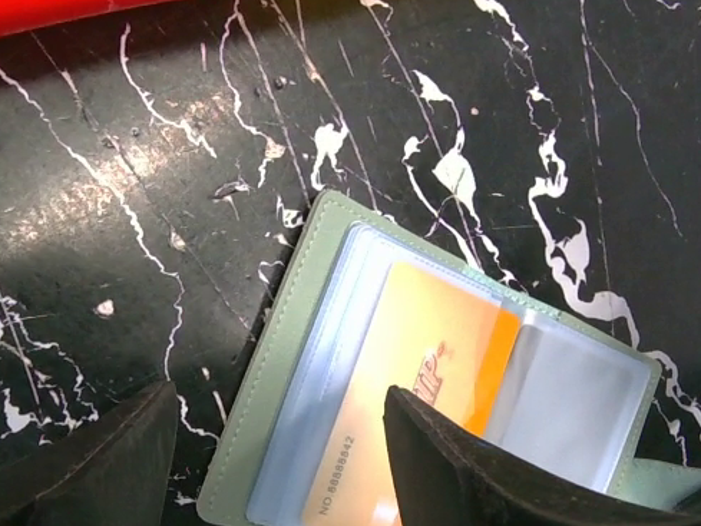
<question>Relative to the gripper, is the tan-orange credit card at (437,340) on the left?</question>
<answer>nope</answer>
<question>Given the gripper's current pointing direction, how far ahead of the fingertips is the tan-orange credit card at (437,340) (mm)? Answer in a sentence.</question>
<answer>Along the tool axis, the tan-orange credit card at (437,340) sits beyond the tool tip by 31 mm.</answer>
